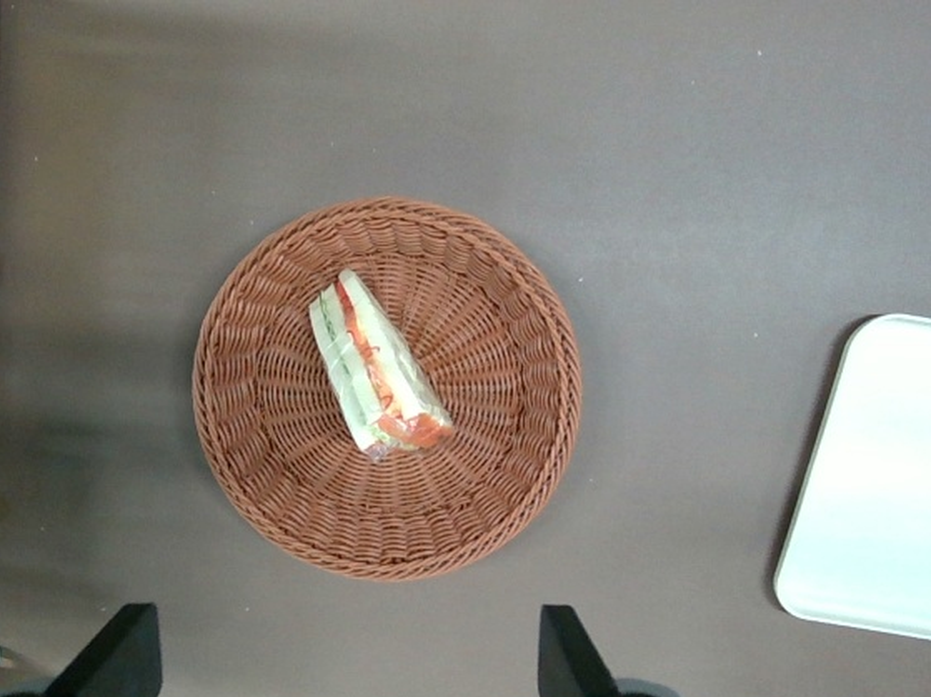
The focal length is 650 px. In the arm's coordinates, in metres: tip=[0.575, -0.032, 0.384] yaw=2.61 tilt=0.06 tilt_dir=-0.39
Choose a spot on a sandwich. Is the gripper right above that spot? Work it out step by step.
Sandwich: at (378, 371)
Where the gripper would land: (405, 420)
Error right in the image ≈ -0.019 m
Error up in the image ≈ 0.028 m
Image right, in the arm's axes = (cos(yaw), sin(yaw)) = (cos(2.61), sin(2.61)) = (-0.862, 0.507)
Image up, in the arm's axes = (-sin(yaw), cos(yaw)) = (-0.507, -0.862)
Move = error right × image right + error up × image up = -0.019 × (-0.862, 0.507) + 0.028 × (-0.507, -0.862) = (0.002, -0.034) m
New position = tip + move = (0.575, -0.032) + (0.002, -0.034) = (0.577, -0.066) m
Distance to move = √(0.002² + (-0.034)²) = 0.034 m
Lined up (within 0.02 m)? 0.034 ≥ 0.02, so no
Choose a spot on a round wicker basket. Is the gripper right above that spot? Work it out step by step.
Round wicker basket: at (498, 291)
Where the gripper would land: (405, 420)
Error right in the image ≈ 0.068 m
Error up in the image ≈ 0.080 m
Image right, in the arm's axes = (cos(yaw), sin(yaw)) = (cos(2.61), sin(2.61)) = (-0.862, 0.507)
Image up, in the arm's axes = (-sin(yaw), cos(yaw)) = (-0.507, -0.862)
Move = error right × image right + error up × image up = 0.068 × (-0.862, 0.507) + 0.080 × (-0.507, -0.862) = (-0.099, -0.034) m
New position = tip + move = (0.575, -0.032) + (-0.099, -0.034) = (0.476, -0.066) m
Distance to move = √((-0.099)² + (-0.034)²) = 0.105 m
Lined up (within 0.02 m)? 0.105 ≥ 0.02, so no
